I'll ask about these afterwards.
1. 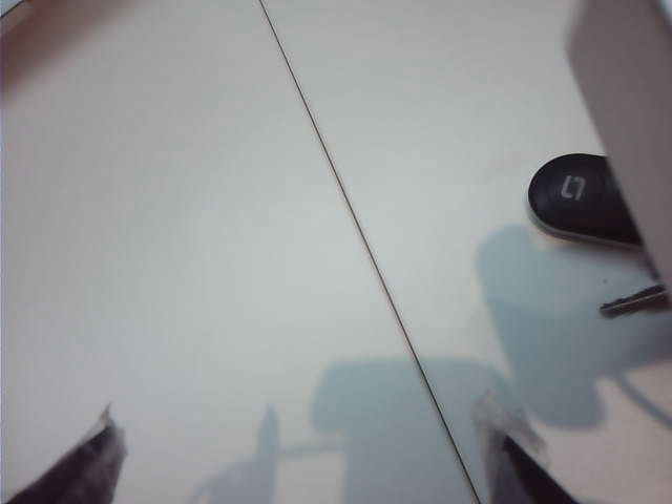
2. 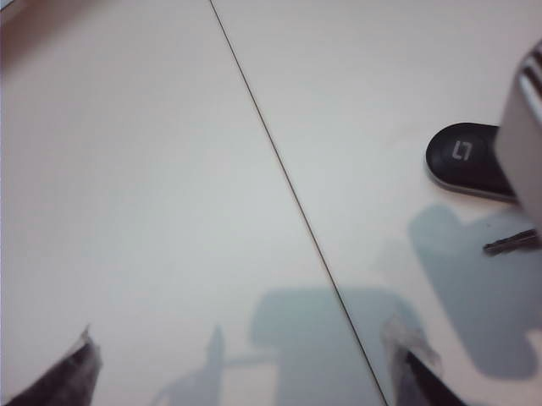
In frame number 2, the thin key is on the right.
